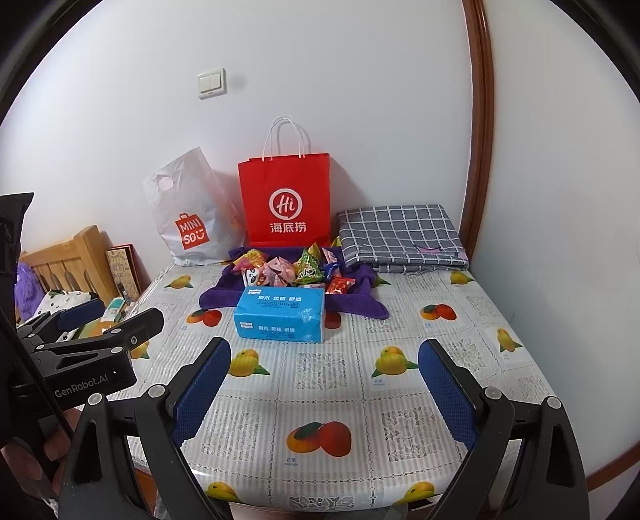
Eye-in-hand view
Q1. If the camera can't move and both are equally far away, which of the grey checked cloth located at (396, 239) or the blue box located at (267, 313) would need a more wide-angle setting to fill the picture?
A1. the grey checked cloth

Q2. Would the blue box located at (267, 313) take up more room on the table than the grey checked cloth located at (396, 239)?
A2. no

